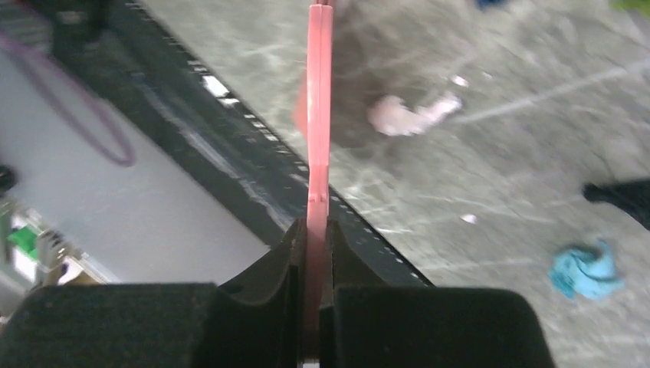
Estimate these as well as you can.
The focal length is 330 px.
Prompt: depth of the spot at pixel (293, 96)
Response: 25.6 centimetres

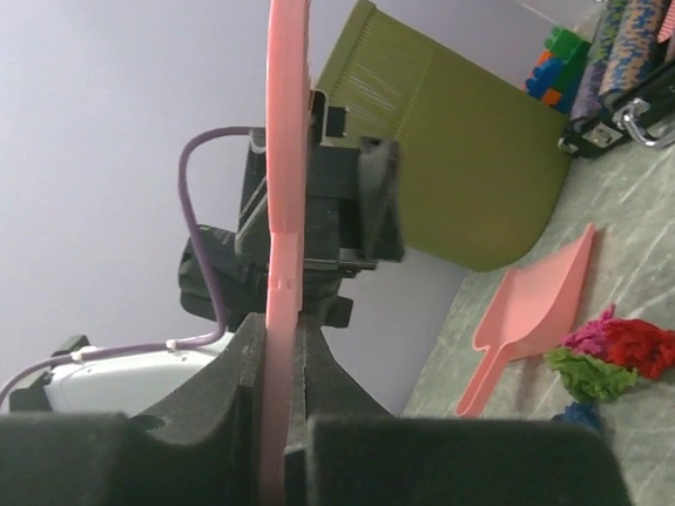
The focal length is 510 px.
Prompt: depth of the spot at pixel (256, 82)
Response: 79.1 centimetres

